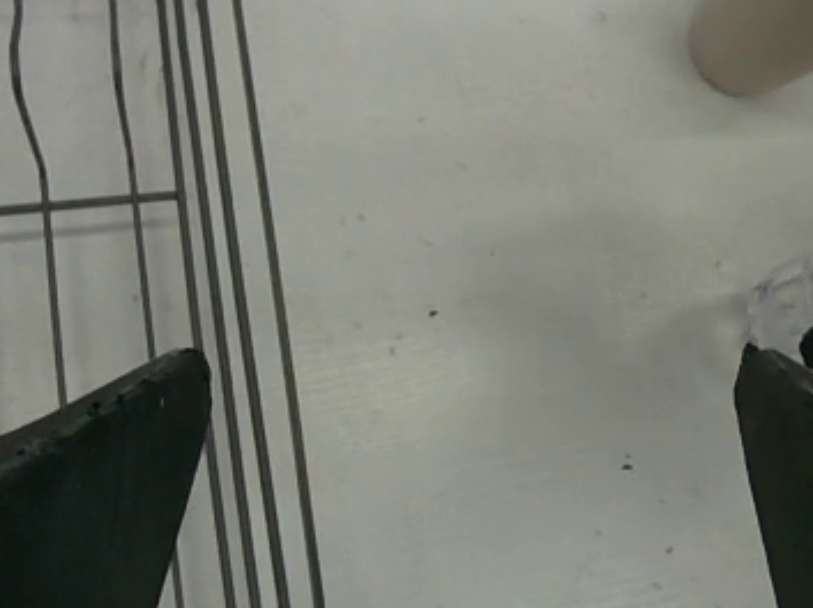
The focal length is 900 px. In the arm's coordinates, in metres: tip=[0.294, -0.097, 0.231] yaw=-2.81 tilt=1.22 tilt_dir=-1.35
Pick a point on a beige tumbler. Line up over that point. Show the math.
Beige tumbler: pixel (772, 19)
Spot straight below the gripper: (322, 518)
Error right in the picture ≈ 0.168 m
Error up in the picture ≈ 0.206 m
Picture right, in the arm's axes = (cos(yaw), sin(yaw)) = (cos(-2.81), sin(-2.81)) = (-0.946, -0.326)
Picture up, in the arm's axes = (-sin(yaw), cos(yaw)) = (0.326, -0.946)
Move = error right × picture right + error up × picture up = 0.168 × (-0.946, -0.326) + 0.206 × (0.326, -0.946) = (-0.092, -0.250) m
Goal = tip + move = (0.294, -0.097) + (-0.092, -0.250) = (0.202, -0.347) m
Length of the move = √((-0.092)² + (-0.250)²) = 0.266 m
Lined up before the move (within 0.02 m)? 0.266 ≥ 0.02, so no
